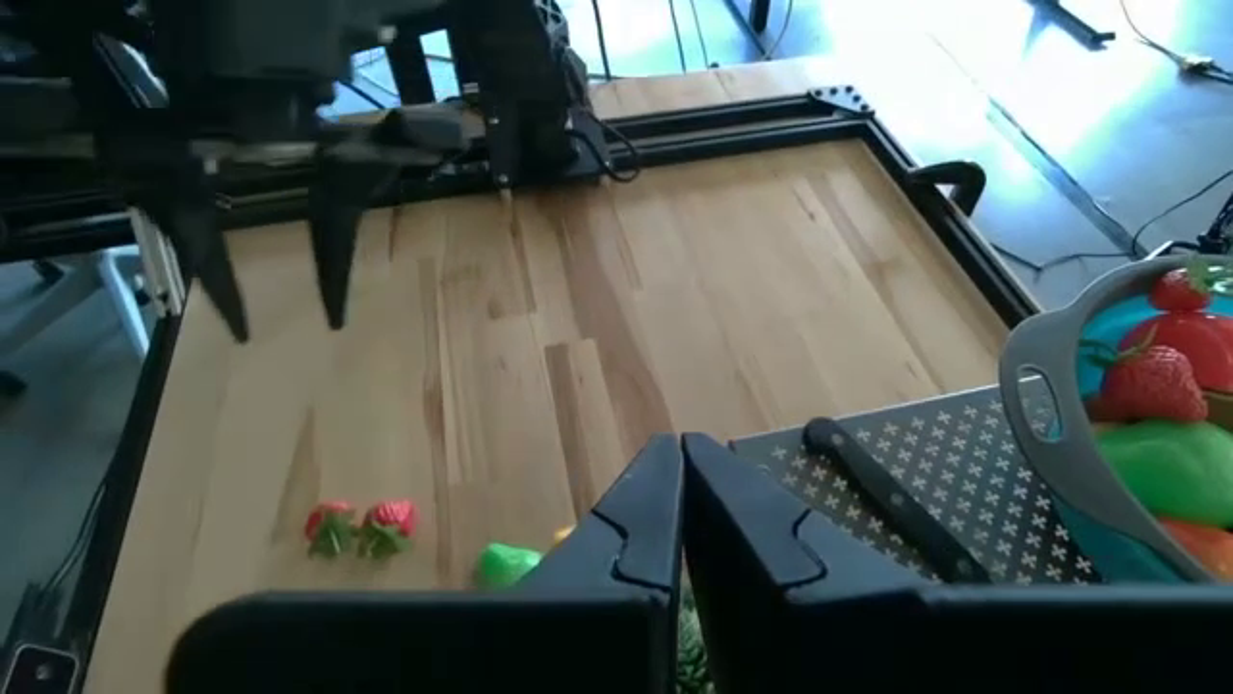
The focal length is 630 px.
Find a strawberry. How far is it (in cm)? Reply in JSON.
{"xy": [328, 527], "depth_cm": 41.7}
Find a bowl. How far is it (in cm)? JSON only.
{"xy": [1131, 565], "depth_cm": 25.5}
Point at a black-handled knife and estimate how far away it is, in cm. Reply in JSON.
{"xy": [829, 442], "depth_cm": 31.8}
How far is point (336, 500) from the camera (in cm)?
45.1
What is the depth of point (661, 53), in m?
2.465
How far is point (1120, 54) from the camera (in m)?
2.537
